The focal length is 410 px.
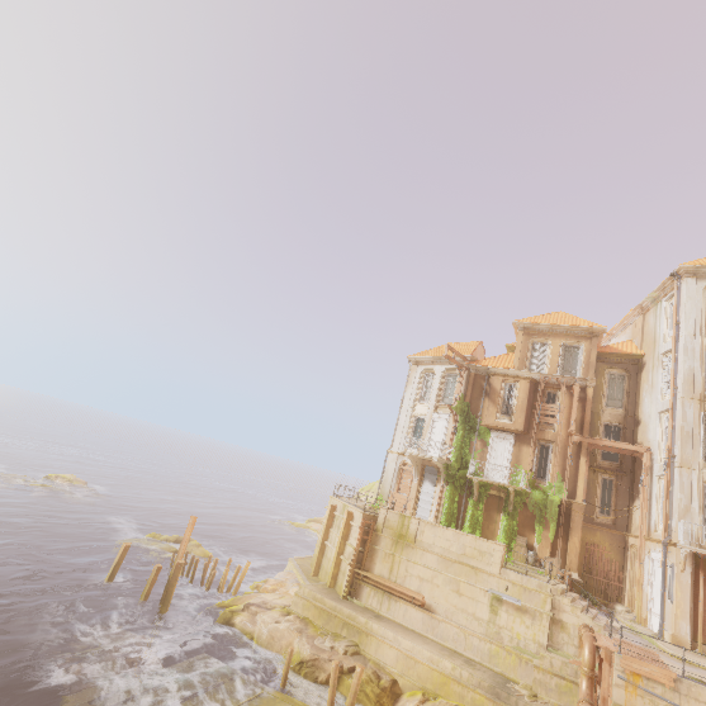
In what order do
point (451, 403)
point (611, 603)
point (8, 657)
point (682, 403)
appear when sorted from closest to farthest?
point (8, 657)
point (682, 403)
point (611, 603)
point (451, 403)

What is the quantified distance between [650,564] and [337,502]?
20.3 meters

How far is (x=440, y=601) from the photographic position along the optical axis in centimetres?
2226

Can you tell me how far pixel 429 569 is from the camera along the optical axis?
23.3 meters

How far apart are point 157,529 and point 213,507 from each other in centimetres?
2403

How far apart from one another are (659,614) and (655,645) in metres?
2.98

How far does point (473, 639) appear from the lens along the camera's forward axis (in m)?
20.5

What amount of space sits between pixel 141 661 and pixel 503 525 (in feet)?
69.8

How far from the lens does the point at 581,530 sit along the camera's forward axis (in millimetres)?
24591

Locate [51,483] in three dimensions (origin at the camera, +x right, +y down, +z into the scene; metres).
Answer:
(-36.96, 16.18, 51.84)

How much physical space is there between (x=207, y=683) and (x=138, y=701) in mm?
3009

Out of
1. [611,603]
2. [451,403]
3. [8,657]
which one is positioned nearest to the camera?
[8,657]

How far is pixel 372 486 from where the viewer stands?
65468mm

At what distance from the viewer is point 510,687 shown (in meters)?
18.1

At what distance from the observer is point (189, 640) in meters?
23.4

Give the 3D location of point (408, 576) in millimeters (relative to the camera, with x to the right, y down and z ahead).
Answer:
(3355, 13230, 23782)

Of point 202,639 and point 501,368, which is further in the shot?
point 501,368

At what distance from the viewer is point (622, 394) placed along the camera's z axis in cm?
2831

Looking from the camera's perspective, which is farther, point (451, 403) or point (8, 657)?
point (451, 403)

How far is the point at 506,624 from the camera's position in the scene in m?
20.1

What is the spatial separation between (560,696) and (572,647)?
207 centimetres

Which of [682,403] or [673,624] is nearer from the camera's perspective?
[673,624]

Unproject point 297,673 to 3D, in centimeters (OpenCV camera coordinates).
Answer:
(-276, 1624, 2059)
